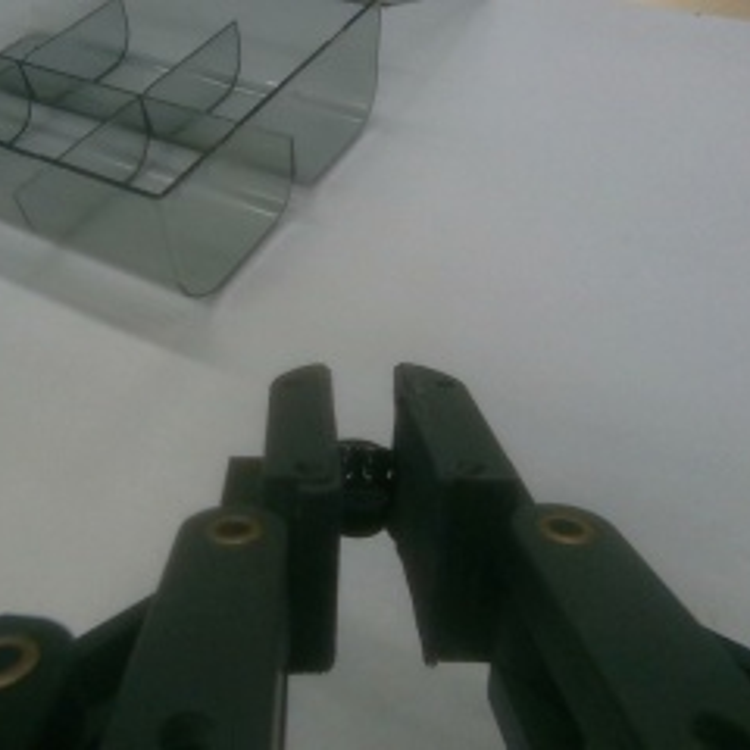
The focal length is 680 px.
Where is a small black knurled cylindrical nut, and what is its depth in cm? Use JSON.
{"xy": [364, 460], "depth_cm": 9.5}
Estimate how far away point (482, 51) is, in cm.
28.8
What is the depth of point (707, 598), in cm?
14.5
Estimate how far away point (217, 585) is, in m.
0.061
